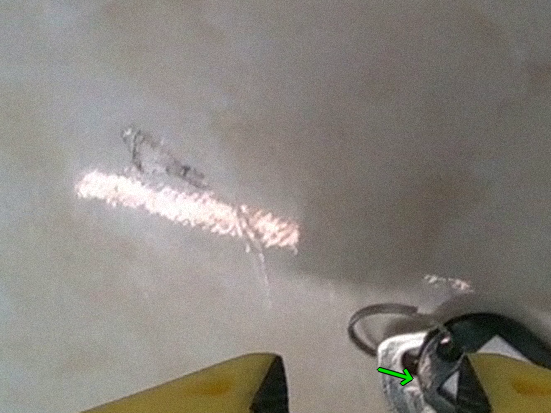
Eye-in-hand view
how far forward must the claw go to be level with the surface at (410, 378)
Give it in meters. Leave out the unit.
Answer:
0.02
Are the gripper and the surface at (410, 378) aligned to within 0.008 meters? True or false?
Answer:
False
